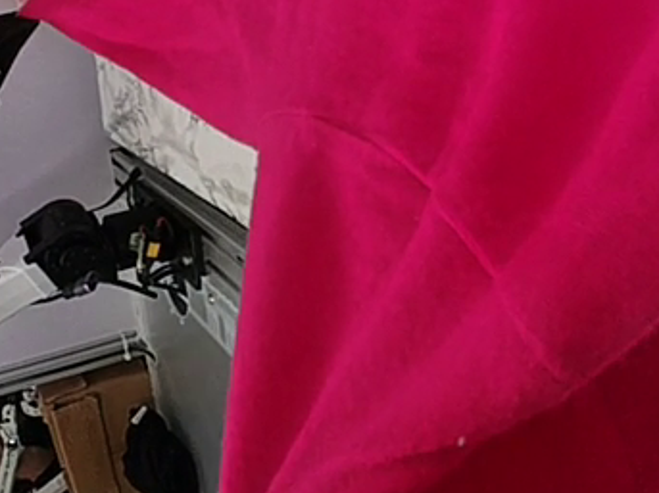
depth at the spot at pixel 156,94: 578 mm
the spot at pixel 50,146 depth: 810 mm
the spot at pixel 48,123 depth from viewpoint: 797 mm
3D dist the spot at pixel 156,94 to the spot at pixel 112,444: 630 mm
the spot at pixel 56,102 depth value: 794 mm
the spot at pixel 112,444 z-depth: 970 mm
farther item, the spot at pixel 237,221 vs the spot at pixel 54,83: The spot at pixel 54,83
